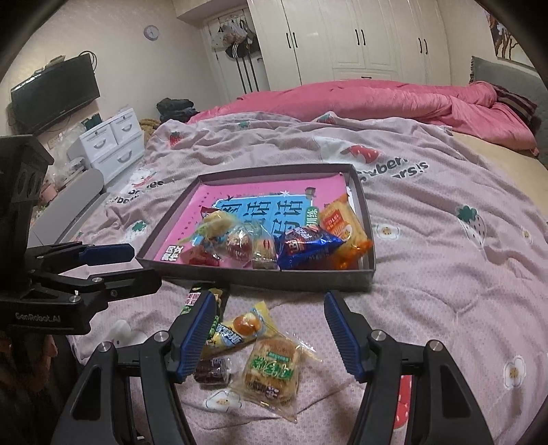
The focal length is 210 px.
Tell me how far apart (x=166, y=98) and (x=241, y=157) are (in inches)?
84.51

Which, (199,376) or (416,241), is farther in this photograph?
(416,241)

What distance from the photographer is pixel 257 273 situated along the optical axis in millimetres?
205

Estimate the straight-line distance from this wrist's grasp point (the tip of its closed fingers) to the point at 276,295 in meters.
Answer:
0.090

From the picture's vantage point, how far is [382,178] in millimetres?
297

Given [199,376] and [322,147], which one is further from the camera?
[322,147]

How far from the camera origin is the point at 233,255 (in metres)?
0.231

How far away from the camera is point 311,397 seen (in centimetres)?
13.1

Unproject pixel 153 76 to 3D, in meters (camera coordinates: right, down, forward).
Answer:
(-1.287, -1.774, 1.494)

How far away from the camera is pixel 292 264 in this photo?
0.659 feet

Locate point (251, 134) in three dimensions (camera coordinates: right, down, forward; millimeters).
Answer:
(-54, -294, 534)

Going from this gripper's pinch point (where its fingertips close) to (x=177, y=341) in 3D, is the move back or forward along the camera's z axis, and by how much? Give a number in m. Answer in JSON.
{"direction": "back", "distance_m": 0.057}

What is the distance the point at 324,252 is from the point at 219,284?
0.119m

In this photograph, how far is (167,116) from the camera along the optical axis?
170.3 cm

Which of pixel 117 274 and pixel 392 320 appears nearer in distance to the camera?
pixel 117 274

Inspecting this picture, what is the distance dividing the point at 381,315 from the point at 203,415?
0.184 metres

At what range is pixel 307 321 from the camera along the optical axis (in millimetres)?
185

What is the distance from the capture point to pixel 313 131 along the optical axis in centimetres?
50.9

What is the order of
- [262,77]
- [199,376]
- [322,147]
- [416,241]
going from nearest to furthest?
[199,376] < [416,241] < [322,147] < [262,77]

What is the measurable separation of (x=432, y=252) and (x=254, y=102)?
831mm

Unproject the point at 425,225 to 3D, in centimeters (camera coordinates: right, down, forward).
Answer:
(21.1, -2.0, 23.2)

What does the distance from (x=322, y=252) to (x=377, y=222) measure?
116 mm

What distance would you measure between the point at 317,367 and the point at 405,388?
8.0cm

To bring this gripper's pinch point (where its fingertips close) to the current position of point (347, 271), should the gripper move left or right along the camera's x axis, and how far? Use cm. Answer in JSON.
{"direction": "right", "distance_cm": 6.8}

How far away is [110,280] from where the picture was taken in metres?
0.101

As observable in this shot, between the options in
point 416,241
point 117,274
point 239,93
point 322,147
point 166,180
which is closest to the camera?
point 117,274

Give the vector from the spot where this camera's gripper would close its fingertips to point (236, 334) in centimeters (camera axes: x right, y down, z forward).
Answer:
(-3.3, 5.1, 4.8)
